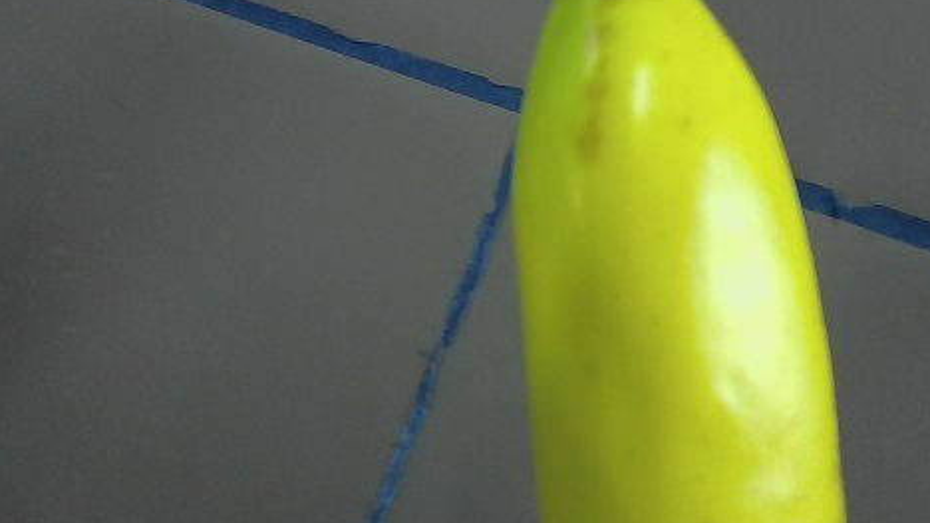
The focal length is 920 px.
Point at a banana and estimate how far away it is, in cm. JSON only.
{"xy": [686, 424], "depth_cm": 10.4}
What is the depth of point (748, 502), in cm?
10.4
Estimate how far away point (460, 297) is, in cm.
37.4
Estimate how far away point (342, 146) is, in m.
0.405
